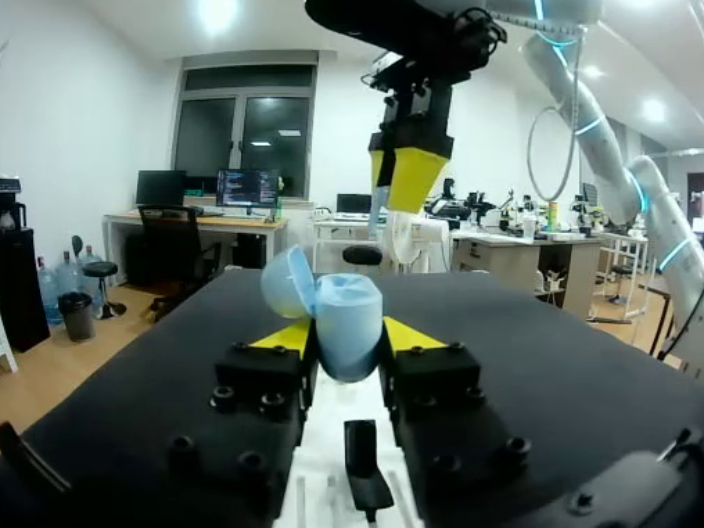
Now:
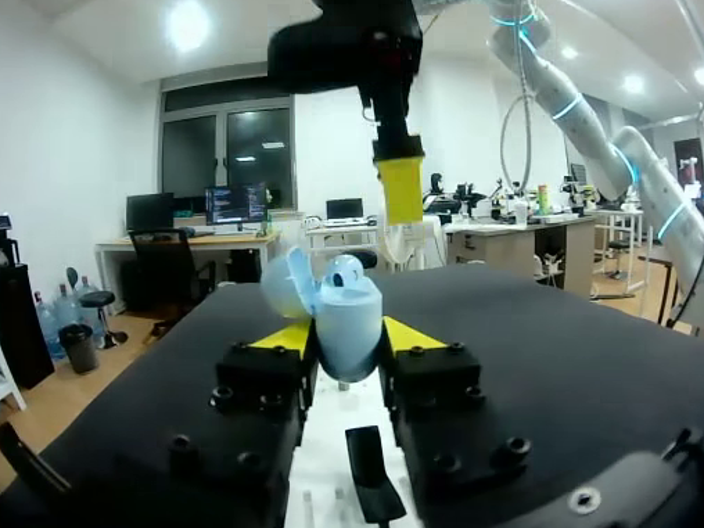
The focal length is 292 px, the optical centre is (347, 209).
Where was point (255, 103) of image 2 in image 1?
[276, 90]
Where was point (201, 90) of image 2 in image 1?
[223, 72]
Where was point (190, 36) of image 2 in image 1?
[217, 18]
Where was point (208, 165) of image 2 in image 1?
[223, 147]
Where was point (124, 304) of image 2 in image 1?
[125, 276]
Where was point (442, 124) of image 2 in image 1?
[461, 128]
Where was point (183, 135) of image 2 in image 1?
[201, 114]
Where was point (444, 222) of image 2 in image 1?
[452, 227]
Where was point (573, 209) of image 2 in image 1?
[580, 229]
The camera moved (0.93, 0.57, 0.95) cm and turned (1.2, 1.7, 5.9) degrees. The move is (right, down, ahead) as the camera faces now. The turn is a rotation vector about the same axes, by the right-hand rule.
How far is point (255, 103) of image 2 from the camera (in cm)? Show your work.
In image 1: (276, 90)
Lens distortion: too large to triangulate
Depth ≈ 284.4 cm
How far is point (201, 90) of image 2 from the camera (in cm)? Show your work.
In image 1: (223, 72)
Lens distortion: too large to triangulate
Depth ≈ 278.7 cm
